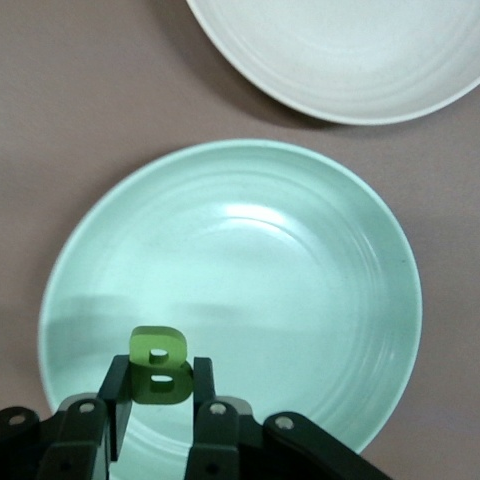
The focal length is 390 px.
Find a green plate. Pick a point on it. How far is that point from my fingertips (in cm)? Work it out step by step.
Where the fingertips would meet: at (161, 390), depth ≈ 16.4 cm
Green plate: at (250, 245), depth ≈ 21.4 cm
Forward = object depth − fingertip depth = 21.4 − 16.4 = 5.0 cm
Right of the fingertips ≈ 4.6 cm
Down from the fingertips ≈ -6.2 cm
Straight-line distance = √(forward² + right² + down²) = √(5.0² + 4.6² + (-6.2)²) = 9.2 cm
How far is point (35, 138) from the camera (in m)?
0.194
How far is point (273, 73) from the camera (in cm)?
19.5
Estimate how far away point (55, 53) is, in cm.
18.9
